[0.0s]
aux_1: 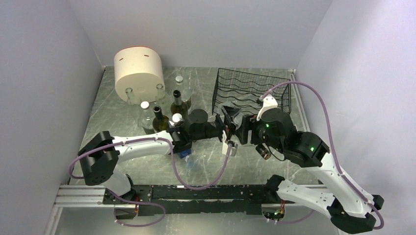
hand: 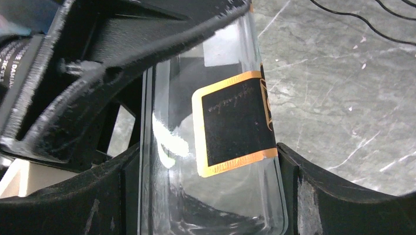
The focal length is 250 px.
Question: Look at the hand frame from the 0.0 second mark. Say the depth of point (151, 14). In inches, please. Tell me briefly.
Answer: 4.9 inches, roughly.

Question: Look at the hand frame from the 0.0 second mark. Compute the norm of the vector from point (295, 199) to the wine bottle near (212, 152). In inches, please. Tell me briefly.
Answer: About 1.6 inches.

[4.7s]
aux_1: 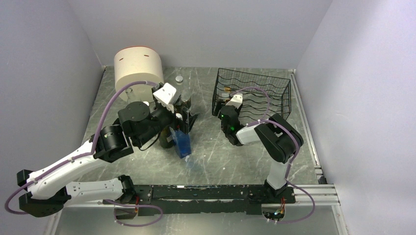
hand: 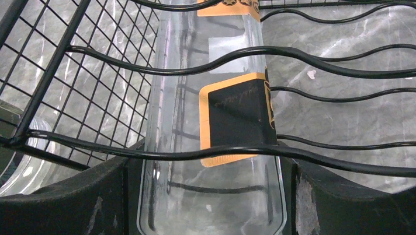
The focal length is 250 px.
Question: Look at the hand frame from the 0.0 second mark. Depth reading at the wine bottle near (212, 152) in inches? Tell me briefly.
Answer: Looks like 4.5 inches.

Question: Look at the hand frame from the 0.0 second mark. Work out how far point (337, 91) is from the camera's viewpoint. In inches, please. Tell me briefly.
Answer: 14.6 inches from the camera.

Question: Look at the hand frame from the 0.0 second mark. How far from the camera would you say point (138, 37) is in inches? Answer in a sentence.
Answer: Point (138, 37) sits about 4.8 inches away.

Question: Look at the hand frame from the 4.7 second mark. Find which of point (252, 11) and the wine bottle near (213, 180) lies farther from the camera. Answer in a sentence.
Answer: The more distant is point (252, 11).

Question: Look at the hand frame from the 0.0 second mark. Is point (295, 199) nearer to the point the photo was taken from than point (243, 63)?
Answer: Yes.

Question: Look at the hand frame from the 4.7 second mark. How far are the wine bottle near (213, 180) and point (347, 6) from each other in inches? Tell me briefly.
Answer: approx 8.9 inches

